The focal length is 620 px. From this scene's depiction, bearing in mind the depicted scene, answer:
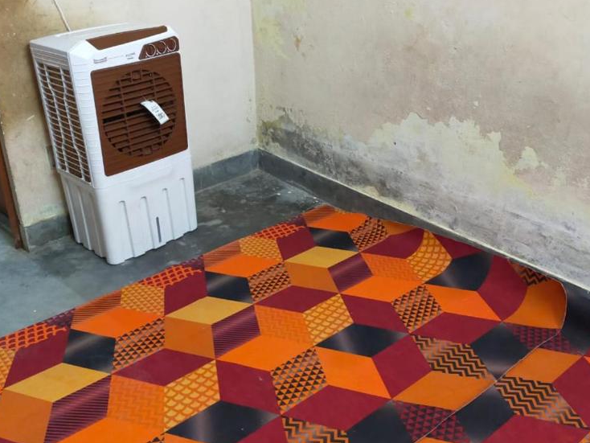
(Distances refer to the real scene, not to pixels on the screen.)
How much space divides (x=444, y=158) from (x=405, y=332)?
29.1 inches

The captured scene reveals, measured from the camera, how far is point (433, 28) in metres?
2.26

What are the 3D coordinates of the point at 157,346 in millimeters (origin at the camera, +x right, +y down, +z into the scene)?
(-450, 406, 2017)

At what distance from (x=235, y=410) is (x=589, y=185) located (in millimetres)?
1317

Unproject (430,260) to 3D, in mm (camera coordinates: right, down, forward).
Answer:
(527, 149, 2435)

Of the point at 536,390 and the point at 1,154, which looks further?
the point at 1,154

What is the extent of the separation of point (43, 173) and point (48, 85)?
430mm

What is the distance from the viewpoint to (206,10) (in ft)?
9.34

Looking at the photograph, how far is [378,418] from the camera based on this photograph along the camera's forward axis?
5.68 ft

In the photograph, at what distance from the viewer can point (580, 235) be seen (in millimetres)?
2094

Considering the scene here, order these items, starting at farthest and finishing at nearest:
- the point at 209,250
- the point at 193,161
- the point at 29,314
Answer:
the point at 193,161
the point at 209,250
the point at 29,314

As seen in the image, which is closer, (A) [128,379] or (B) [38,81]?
(A) [128,379]

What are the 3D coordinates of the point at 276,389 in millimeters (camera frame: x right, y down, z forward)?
(-54, 494, 1838)

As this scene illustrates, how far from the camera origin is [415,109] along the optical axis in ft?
8.05

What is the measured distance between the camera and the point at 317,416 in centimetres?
175

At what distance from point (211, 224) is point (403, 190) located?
2.87ft

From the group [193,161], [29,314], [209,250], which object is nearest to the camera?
[29,314]

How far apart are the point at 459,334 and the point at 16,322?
152 centimetres

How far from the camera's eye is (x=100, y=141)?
7.30ft

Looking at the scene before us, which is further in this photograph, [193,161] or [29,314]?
[193,161]

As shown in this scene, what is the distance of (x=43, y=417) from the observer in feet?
5.76

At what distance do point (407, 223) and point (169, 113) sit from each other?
1.10 meters

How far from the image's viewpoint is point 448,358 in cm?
194
